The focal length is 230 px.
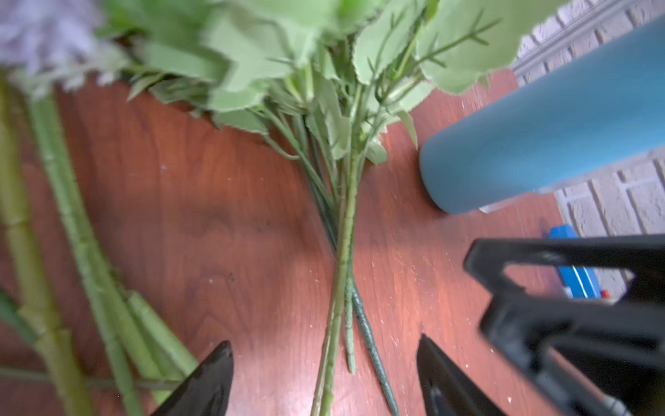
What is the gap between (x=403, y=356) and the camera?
208 millimetres

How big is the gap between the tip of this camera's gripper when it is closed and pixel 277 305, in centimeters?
7.4

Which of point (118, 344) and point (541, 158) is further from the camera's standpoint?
point (541, 158)

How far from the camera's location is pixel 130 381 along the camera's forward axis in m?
0.103

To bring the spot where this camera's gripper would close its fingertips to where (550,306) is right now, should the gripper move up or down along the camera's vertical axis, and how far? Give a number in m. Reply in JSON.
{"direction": "up", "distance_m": 0.029}

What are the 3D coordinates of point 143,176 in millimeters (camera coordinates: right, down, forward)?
(-108, -22, 137)

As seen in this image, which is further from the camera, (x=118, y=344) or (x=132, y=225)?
(x=132, y=225)

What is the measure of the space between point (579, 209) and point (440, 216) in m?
0.553

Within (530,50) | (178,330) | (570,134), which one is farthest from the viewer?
(530,50)

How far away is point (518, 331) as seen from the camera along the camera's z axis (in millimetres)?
65

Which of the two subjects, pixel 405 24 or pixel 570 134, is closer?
pixel 405 24

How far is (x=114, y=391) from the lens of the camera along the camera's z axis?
111mm

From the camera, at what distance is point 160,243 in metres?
0.134

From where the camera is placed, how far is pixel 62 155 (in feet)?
0.348

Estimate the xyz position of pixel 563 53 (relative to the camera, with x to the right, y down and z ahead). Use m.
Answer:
(0.604, -0.390, 0.595)

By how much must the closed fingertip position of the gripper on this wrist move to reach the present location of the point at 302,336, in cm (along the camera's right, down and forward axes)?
(-1.6, 2.8, 7.0)

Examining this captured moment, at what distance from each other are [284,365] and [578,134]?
0.268 m

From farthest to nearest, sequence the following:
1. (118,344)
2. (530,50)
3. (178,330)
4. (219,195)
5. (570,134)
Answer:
(530,50)
(570,134)
(219,195)
(178,330)
(118,344)

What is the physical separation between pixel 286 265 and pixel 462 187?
0.657 feet

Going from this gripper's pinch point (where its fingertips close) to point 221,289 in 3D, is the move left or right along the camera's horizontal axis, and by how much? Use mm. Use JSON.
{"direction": "left", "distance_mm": 65}

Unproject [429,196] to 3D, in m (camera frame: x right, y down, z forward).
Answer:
(0.128, -0.024, 0.288)

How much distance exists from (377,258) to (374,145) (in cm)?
10.6

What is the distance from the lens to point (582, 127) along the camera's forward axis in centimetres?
17.6

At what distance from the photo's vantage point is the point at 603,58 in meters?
0.168

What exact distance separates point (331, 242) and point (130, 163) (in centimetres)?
14.0

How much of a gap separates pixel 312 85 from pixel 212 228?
101 millimetres

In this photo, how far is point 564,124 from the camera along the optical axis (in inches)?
7.13
